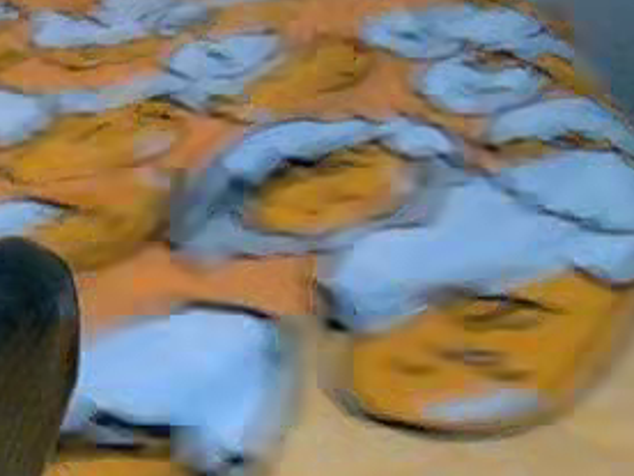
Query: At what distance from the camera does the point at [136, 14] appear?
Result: Maybe 1.01 metres.
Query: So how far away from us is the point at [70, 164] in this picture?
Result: The camera is 0.66 metres from the point at [70, 164].
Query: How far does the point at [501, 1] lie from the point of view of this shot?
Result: 0.90 metres.
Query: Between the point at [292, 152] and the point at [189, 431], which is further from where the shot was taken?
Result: The more distant is the point at [292, 152].
